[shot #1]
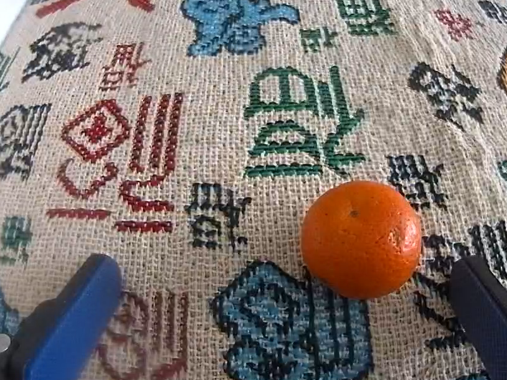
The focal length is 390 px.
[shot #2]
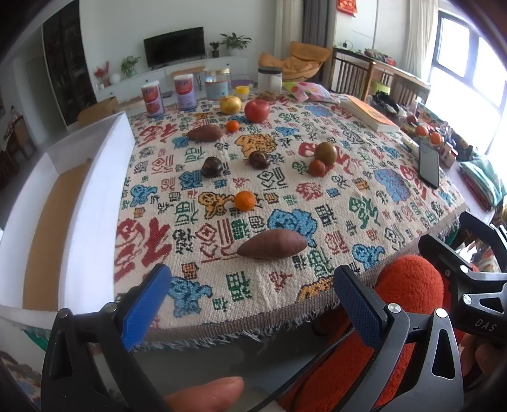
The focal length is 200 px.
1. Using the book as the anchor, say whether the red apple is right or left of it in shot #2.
left
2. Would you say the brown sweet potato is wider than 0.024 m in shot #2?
Yes
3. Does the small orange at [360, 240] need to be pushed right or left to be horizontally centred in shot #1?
left
